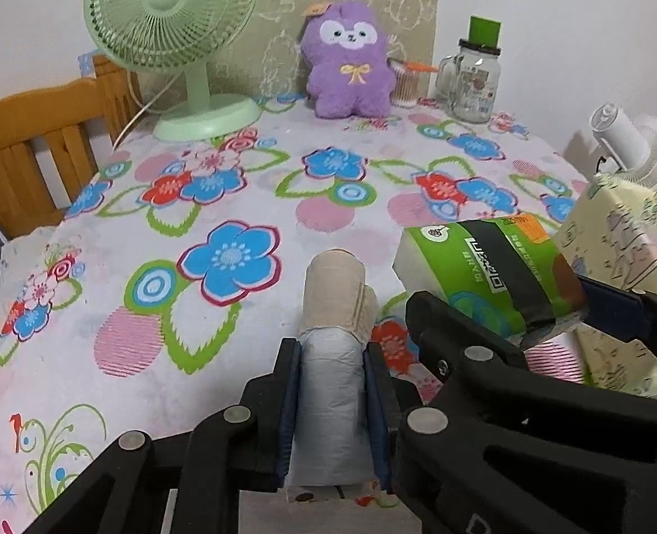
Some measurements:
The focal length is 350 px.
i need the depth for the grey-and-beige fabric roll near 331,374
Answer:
The depth is 0.099 m.
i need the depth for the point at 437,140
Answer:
The depth is 0.450 m.
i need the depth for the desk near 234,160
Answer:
The depth is 0.393 m.
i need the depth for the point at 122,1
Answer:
The depth is 0.253 m.
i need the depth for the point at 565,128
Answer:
The depth is 0.688 m.
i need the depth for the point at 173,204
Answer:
The depth is 0.325 m.
